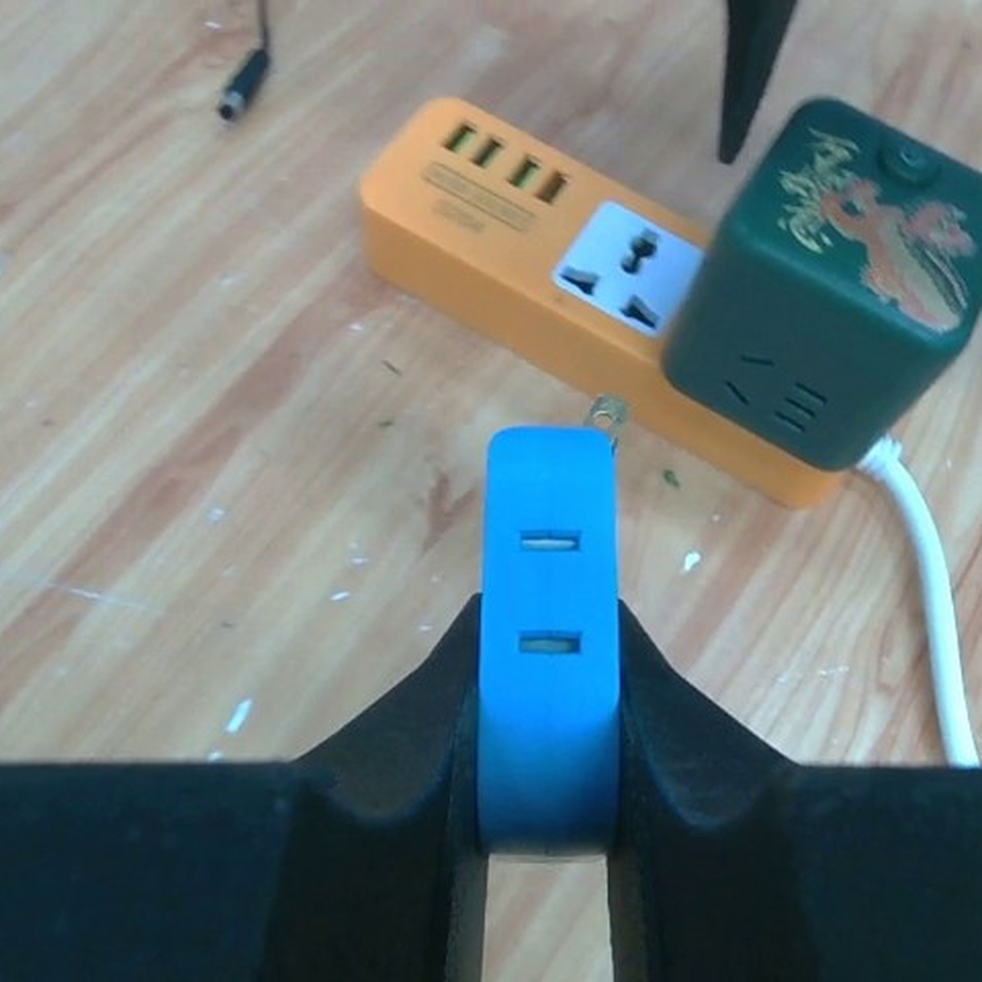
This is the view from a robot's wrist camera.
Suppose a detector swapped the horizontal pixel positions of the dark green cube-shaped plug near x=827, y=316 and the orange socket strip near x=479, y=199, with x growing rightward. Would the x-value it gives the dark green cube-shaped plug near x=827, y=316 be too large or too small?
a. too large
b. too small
b

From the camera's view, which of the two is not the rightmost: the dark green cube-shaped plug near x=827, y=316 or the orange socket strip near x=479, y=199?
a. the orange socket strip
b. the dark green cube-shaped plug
a

